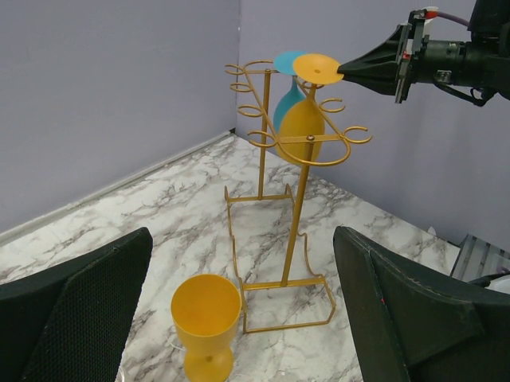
Is the base disc located at <201, 369> left or right of the robot hand?
1) left
2) right
Answer: 1)
How far would my fingertips travel in a straight line to get to the gold rack located at <285, 282>?
1) 0.810 m
2) 3.178 m
3) 0.409 m
4) 1.604 m
Answer: 3)
